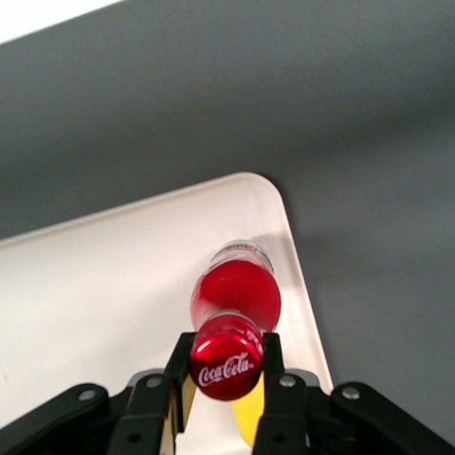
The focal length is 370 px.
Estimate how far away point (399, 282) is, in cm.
34.2
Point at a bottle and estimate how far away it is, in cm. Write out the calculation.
Location: (236, 299)
Edge pixels: (191, 320), (276, 321)
Span in pixels = √((276 − 191)² + (321 − 320)²) = 85 px
Actual span ≈ 4.4 cm
Distance from the camera = focal length × actual span ÷ span in pixels = 370 × 4.4 ÷ 85 = 19.2 cm
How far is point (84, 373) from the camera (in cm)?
34.9
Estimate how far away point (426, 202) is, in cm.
33.7
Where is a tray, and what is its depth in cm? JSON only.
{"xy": [63, 305], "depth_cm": 34.6}
